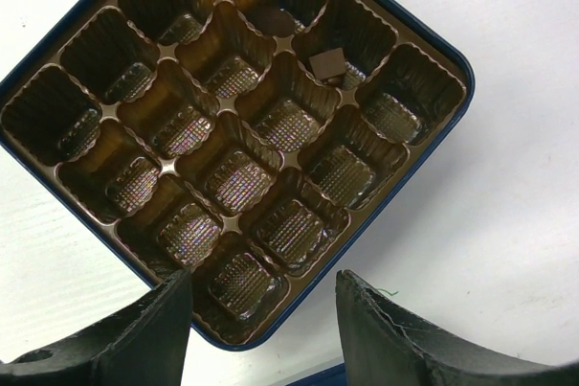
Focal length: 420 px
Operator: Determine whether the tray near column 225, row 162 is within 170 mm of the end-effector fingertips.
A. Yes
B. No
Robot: A. Yes
